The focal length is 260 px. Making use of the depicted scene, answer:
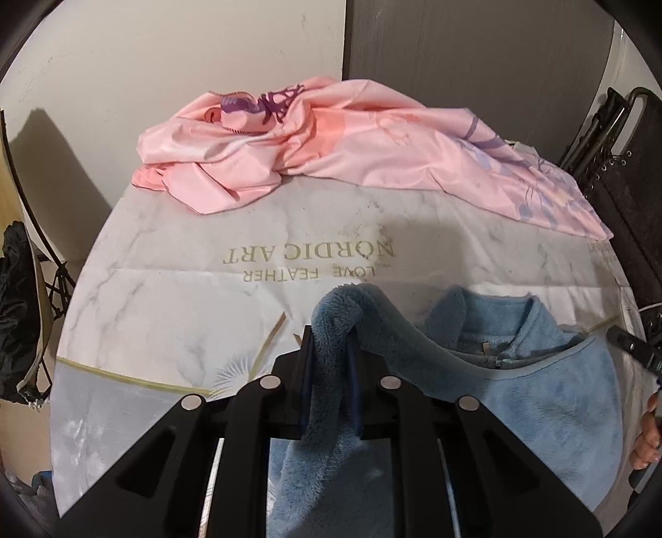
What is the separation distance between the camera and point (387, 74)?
406 millimetres

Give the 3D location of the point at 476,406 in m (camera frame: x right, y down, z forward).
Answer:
(0.045, 0.041, 0.061)

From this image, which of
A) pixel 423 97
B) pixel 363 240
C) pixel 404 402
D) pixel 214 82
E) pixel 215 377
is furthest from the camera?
pixel 423 97

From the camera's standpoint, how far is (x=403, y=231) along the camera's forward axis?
0.916 ft

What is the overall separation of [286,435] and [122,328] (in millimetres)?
255

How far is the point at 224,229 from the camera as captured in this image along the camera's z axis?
281mm

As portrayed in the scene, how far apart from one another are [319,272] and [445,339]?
0.434ft

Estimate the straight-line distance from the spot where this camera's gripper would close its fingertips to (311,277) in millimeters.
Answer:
119

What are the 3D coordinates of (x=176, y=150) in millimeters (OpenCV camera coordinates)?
(-188, -150, 247)

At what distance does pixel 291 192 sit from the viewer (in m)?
0.31

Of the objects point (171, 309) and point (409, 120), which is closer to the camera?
point (171, 309)

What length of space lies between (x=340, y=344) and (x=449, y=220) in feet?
0.83

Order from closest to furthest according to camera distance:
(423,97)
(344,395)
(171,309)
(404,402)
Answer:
1. (404,402)
2. (344,395)
3. (171,309)
4. (423,97)

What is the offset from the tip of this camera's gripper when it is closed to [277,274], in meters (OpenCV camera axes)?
(-0.051, -0.033, 0.116)

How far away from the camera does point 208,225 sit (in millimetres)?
284

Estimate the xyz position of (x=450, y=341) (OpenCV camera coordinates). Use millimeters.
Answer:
(98, 56, 184)

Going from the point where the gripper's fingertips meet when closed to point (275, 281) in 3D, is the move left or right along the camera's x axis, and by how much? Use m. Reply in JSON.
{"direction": "left", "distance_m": 0.051}

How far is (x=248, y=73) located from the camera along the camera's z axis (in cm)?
36.8

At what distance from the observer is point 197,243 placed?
0.27 metres

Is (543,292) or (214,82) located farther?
(214,82)

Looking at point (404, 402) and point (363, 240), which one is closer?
point (404, 402)

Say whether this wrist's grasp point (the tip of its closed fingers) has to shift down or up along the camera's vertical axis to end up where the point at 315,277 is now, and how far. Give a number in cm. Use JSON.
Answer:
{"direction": "up", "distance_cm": 3.0}

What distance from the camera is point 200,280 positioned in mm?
241

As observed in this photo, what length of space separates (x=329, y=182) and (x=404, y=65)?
0.35m

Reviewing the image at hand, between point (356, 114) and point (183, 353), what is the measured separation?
351mm

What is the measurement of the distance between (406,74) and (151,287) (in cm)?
59.1

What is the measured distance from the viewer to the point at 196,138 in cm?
25.1
